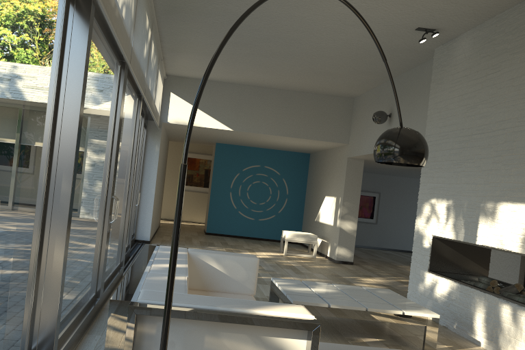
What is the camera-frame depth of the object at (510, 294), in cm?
540.8
